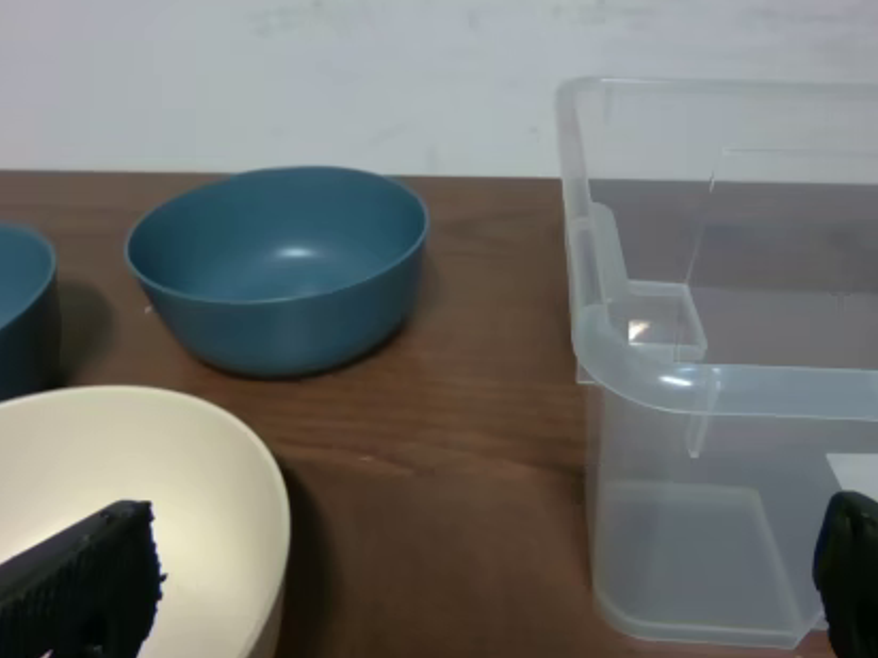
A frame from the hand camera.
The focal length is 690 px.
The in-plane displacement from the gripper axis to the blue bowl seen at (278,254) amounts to 0.133 metres left and 0.113 metres down.
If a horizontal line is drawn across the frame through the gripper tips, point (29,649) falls below it.
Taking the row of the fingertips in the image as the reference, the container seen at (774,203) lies above it.
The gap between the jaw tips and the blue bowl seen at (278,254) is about 0.400 metres.
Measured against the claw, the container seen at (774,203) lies right.
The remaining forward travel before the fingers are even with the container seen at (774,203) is 0.318 metres.
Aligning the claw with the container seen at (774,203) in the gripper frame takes 0.178 metres right and 0.062 metres down.
